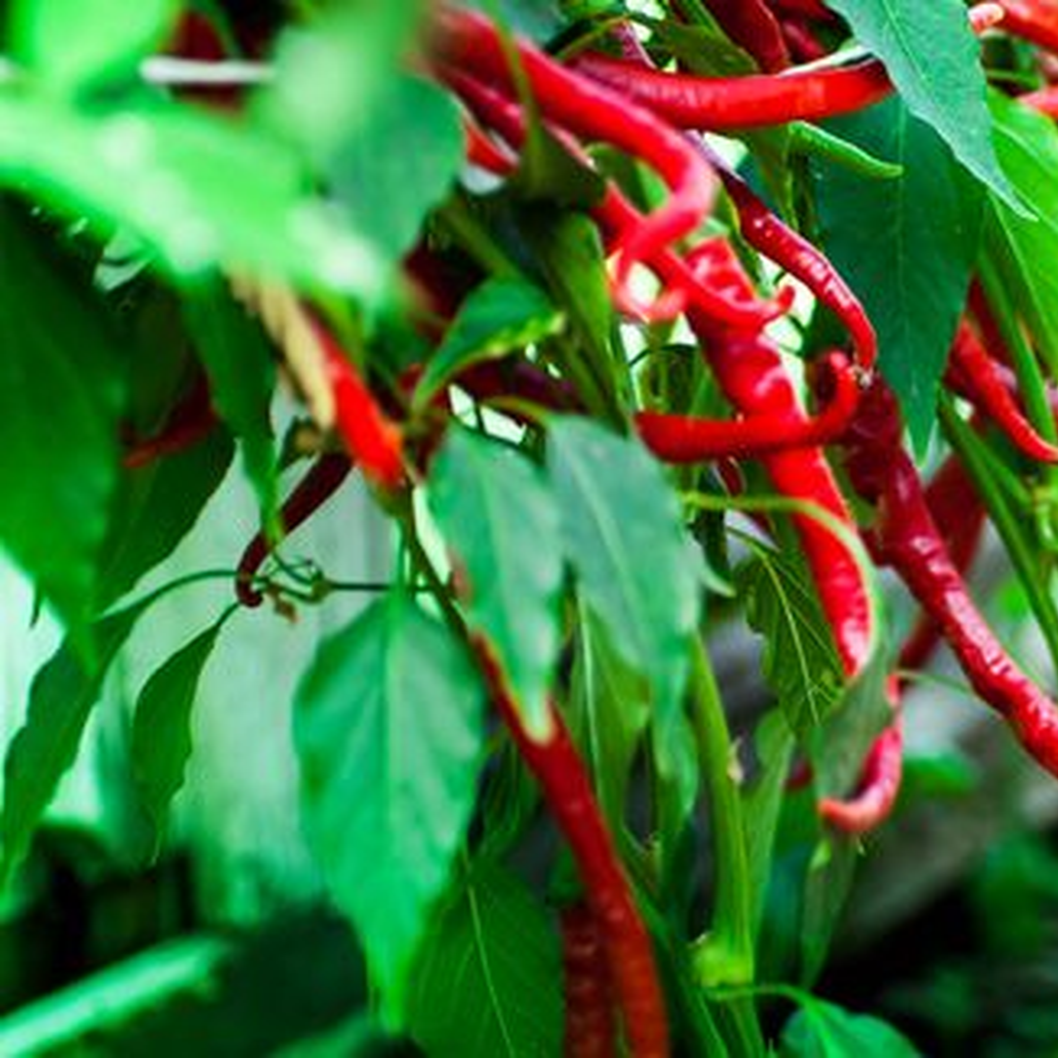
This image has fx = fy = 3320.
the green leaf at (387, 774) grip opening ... 1.7 inches
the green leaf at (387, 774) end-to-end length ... 4.1 inches
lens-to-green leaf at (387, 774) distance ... 32.9 inches
